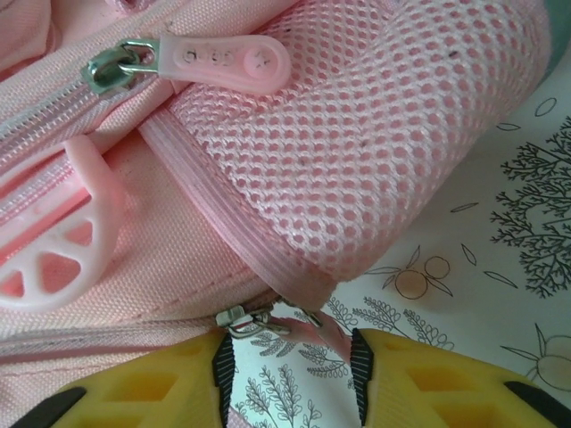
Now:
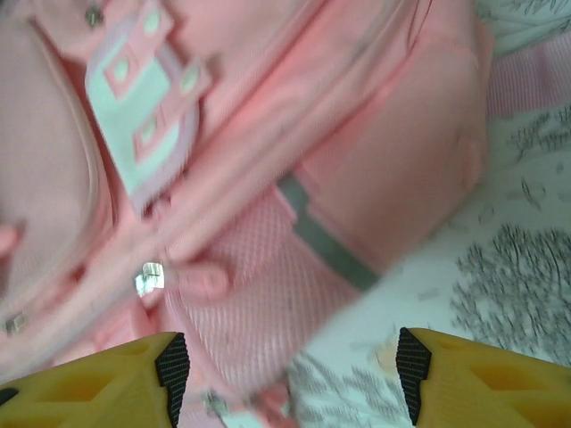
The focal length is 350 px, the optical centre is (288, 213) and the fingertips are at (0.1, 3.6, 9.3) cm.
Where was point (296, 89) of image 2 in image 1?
out of view
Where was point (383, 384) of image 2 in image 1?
[400, 315]
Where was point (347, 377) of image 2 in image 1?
[357, 308]
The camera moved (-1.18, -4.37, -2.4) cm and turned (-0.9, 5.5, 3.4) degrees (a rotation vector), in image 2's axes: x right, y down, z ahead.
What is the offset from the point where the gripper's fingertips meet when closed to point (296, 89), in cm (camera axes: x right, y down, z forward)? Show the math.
In image 1: out of view, so can't triangulate
Depth by eye ≈ 14.5 cm
Right of the camera = (x - centre x) · depth / focal length = (296 - 288) · 14.5 / 350 = 0.3 cm
Down from the camera = (y - centre y) · depth / focal length = (89 - 213) · 14.5 / 350 = -5.1 cm
From the fingertips = (right, down, depth) - fingertips = (0.3, -5.1, 14.5) - (0.1, 3.6, 9.3) = (0.2, -8.7, 5.2) cm
Between the fingers? no
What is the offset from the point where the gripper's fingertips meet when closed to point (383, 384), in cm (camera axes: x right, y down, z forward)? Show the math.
In image 1: (400, 315)
Lens distortion: small
Without the rotation = (400, 315) rotated by (0.9, -5.5, -3.4) degrees = (369, 301)
Parallax in y = 301 - 384 = -83 px
Pixels from centre = 301 - 213 = 88 px
Depth = (focal length · move down - pixels from centre · move ahead) / parallax = (350 · (-4.37) - 88 · (-2.4)) / (-83) = (-1529.5 - (-211.2)) / (-83) = -1318.3 / (-83) = 15.9 cm
Right of the camera ≈ 4.4 cm
Down from the camera ≈ 7.9 cm
From the fingertips = (right, down, depth) - fingertips = (4.4, 7.9, 15.9) - (0.1, 3.6, 9.3) = (4.3, 4.3, 6.6) cm
Between the fingers? no
